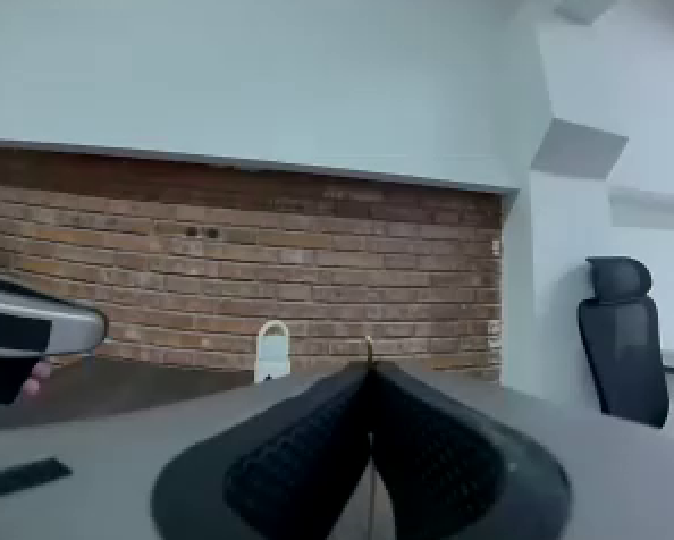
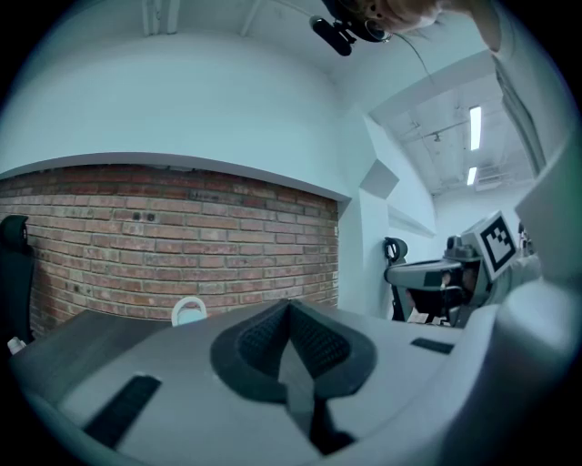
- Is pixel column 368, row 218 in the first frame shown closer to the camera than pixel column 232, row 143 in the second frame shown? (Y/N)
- N
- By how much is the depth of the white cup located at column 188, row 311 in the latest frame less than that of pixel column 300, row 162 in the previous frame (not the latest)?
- 77.0 centimetres
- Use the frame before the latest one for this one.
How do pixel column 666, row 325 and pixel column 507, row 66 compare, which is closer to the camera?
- pixel column 507, row 66
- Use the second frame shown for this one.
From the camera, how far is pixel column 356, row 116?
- 76.4 centimetres
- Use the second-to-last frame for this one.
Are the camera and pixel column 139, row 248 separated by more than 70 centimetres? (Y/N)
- Y
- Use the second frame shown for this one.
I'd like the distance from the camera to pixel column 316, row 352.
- 6.9 centimetres
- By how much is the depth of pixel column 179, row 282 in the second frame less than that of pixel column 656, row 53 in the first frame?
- 77.5 centimetres
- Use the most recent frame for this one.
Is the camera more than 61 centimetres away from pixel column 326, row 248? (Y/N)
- Y
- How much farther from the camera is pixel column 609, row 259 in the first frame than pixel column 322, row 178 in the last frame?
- 24.4 centimetres
